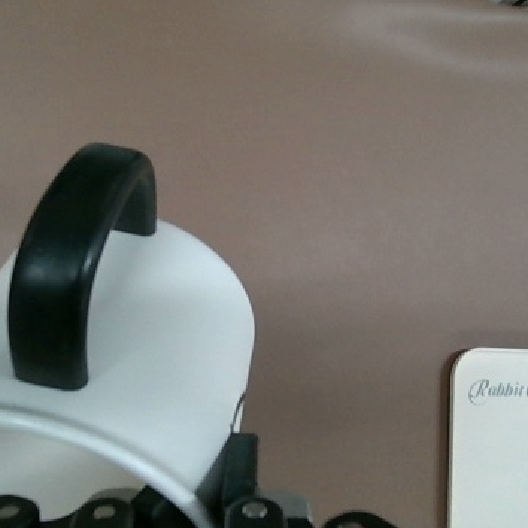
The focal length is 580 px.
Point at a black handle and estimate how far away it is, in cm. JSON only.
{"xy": [75, 263], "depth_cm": 10.8}
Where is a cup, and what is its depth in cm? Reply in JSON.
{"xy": [69, 410], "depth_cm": 11.6}
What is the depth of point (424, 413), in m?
0.603
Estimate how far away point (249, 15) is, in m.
0.573
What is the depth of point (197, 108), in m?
0.550
